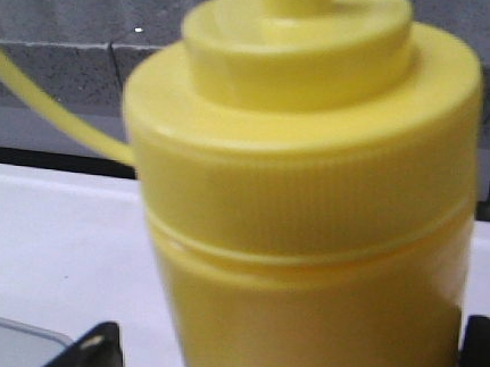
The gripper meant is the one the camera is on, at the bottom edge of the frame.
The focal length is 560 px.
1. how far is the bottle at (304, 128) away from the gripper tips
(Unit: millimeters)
approx. 59 mm
